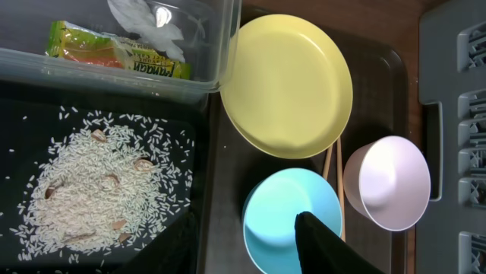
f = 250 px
How far to the side of the end effector does the light blue round bowl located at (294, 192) lie, in m? Roughly is fine.
right by 0.06

If the end effector travels 0.4 meters straight along where it's pointed, does it stop short of the shallow black tray located at (245, 166)?
no

In the approach direction, what's the distance between the fingertips and the light blue round bowl, in m? Roughly is fine.
0.18

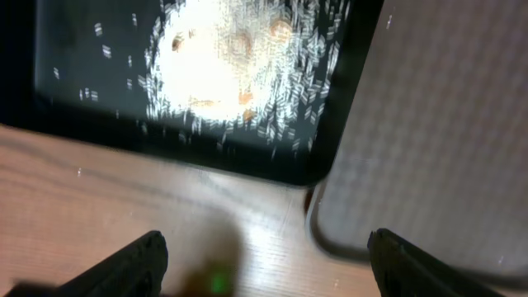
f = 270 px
How far to the side of the end effector does the shallow black rectangular tray located at (30, 110) lie, in m? Roughly is fine.
left by 0.20

If the end effector travels 0.2 meters straight along where it's pointed, does it stop short of the shallow black rectangular tray located at (30, 110)?
no

